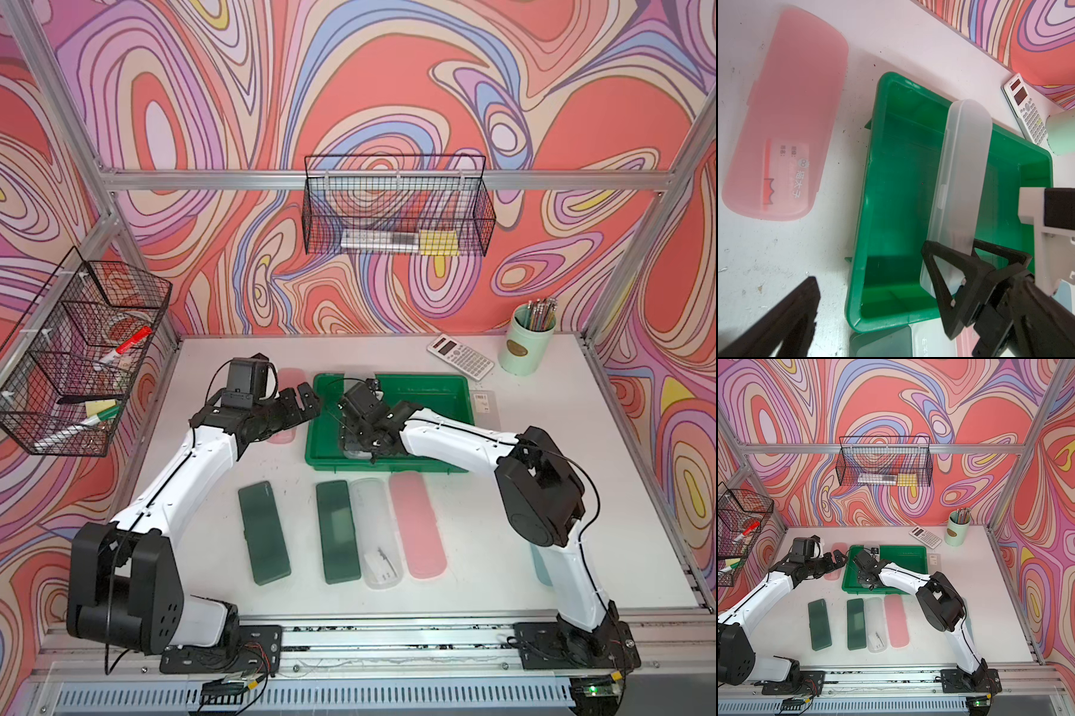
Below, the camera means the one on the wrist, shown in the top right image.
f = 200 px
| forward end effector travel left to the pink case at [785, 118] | 14.5 centimetres |
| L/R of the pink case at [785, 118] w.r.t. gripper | Left |
